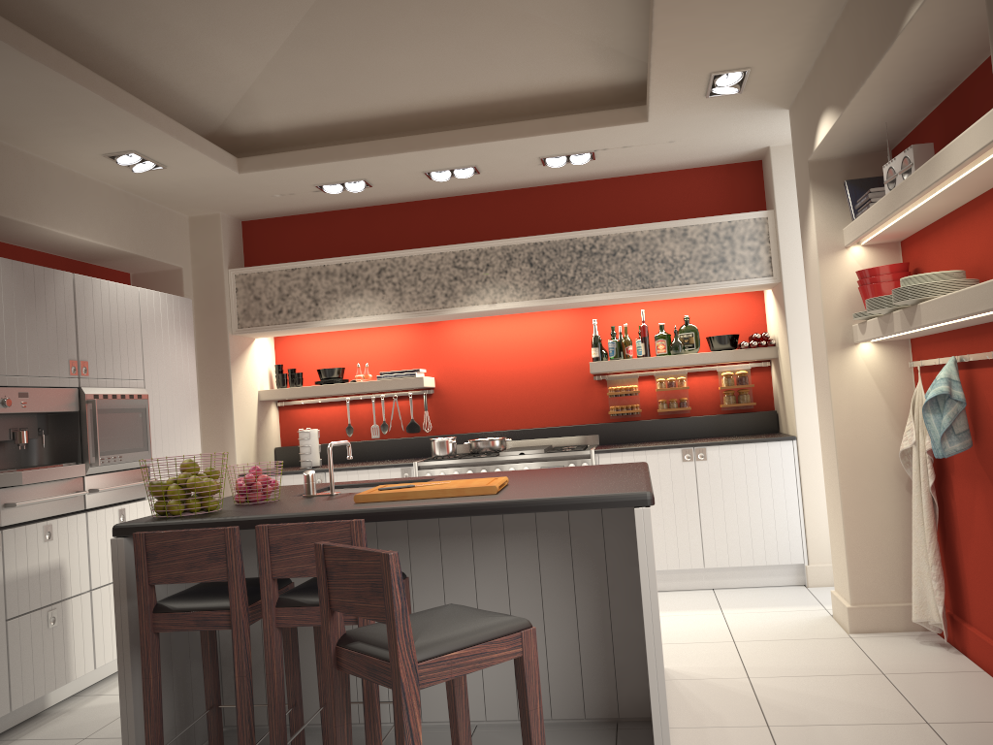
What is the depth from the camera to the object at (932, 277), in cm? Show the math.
Opposite edges: (900, 281), (965, 272)
Actual size across the line of sight ≈ 28.2 cm
Apparent size = √((965 − 900)² + (281 − 272)²) = 66 px
Focal length ≈ 860 px
Distance = focal length × actual size / apparent size = 860 × 28.2 / 66 = 367.5 cm
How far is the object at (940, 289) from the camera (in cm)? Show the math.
Opposite edges: (892, 294), (977, 283)
Actual size across the line of sight ≈ 37.0 cm
Apparent size = √((977 − 892)² + (294 − 283)²) = 86 px
Distance = focal length × actual size / apparent size = 860 × 37.0 / 86 = 370.0 cm
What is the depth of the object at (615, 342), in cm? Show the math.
Opposite edges: (614, 326), (614, 359)
Actual size across the line of sight ≈ 25.1 cm
Apparent size = 359 − 326 = 33 px
Distance = focal length × actual size / apparent size = 860 × 25.1 / 33 = 654.1 cm
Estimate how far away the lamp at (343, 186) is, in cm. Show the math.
Opposite edges: (321, 191), (371, 184)
Actual size across the line of sight ≈ 35.1 cm
Apparent size = √((371 − 321)² + (191 − 184)²) = 50 px
Distance = focal length × actual size / apparent size = 860 × 35.1 / 50 = 603.7 cm
